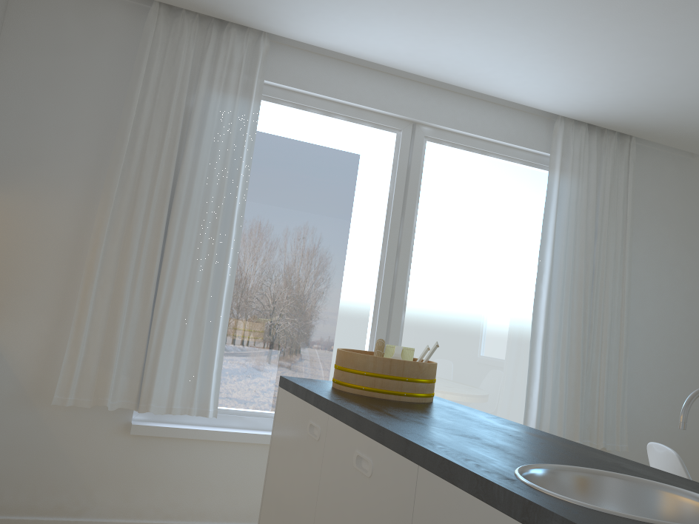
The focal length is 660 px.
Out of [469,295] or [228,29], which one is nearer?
[228,29]

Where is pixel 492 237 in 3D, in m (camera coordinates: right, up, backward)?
(0.93, 0.16, -4.25)

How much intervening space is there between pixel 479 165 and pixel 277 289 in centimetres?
156

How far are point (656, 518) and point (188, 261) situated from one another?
8.31ft

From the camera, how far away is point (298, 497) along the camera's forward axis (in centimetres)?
215

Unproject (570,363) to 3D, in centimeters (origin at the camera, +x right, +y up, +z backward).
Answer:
(139, -63, -419)

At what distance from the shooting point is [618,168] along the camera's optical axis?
448 cm

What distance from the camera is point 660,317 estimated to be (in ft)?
15.1

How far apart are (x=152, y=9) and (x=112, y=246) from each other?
4.15 ft

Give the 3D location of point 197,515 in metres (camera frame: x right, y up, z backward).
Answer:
(-0.78, -1.29, -3.45)

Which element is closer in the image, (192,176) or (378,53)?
(192,176)

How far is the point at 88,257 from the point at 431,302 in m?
2.00

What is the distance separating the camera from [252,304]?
12.1 feet

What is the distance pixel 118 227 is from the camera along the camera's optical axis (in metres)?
3.29

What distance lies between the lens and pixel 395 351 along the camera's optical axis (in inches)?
103

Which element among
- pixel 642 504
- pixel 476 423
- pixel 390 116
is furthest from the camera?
pixel 390 116

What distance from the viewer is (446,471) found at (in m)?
1.34

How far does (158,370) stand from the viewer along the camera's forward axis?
3.26 m

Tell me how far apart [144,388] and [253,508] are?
89 cm

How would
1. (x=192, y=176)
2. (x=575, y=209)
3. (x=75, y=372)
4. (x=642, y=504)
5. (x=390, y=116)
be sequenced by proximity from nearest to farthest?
(x=642, y=504) < (x=75, y=372) < (x=192, y=176) < (x=390, y=116) < (x=575, y=209)

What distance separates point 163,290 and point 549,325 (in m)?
2.40

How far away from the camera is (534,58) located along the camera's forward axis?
3.44m
